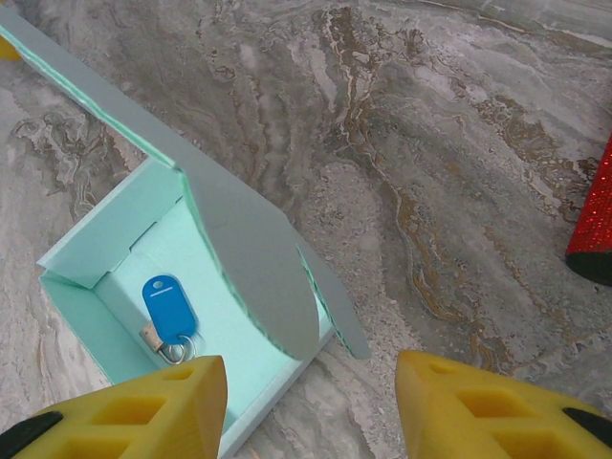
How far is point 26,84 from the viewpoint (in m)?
0.360

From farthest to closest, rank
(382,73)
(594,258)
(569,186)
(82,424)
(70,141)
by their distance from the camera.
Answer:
(70,141) > (382,73) > (569,186) > (594,258) > (82,424)

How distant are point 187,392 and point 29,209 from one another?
0.993 ft

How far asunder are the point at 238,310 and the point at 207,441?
15.0 cm

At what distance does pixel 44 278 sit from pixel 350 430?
0.643 feet

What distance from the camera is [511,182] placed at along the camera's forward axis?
0.233 metres

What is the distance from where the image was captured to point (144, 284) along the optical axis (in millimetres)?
247

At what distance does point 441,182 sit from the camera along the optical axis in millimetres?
241

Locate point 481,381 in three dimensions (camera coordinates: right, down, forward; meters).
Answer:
(0.034, 0.030, 0.073)

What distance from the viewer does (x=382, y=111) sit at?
0.892 feet

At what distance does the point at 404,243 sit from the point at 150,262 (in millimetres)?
168

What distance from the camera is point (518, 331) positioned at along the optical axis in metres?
0.198

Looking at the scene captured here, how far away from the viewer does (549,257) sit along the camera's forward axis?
0.210 metres

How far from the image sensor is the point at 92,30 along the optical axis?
377 millimetres

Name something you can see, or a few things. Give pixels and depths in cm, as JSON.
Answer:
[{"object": "blue tag", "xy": [169, 306], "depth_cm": 23.0}]

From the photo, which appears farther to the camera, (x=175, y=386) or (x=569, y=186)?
(x=569, y=186)

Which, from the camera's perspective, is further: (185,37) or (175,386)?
(185,37)

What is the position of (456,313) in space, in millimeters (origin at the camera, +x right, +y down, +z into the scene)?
(83, 46, 207)
